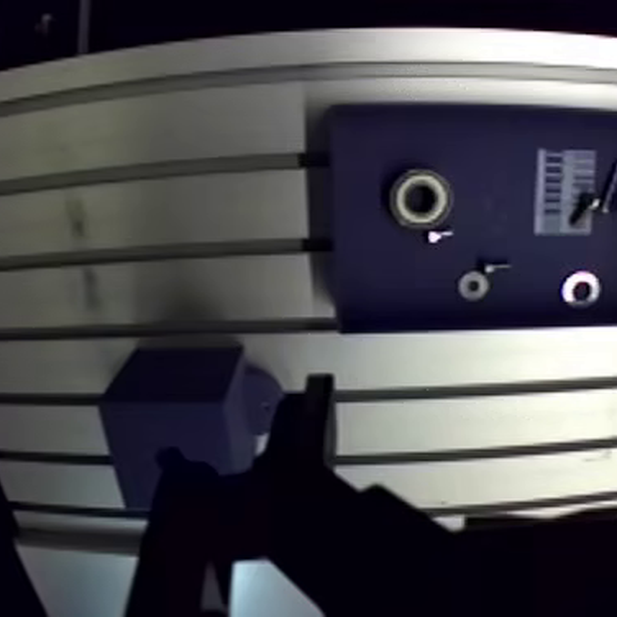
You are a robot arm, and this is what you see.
Query: Depth reading at the bearing? No need to be exact. Spell it out.
Result: Three hundred forty-eight millimetres
Query: The bearing — how wide is it in reality? No need to be exact. Spell it out.
Result: Thirty-four millimetres
Query: Give me the range from the camera to the tray. No need to be exact. Spell it out.
Result: Three hundred thirty-nine millimetres
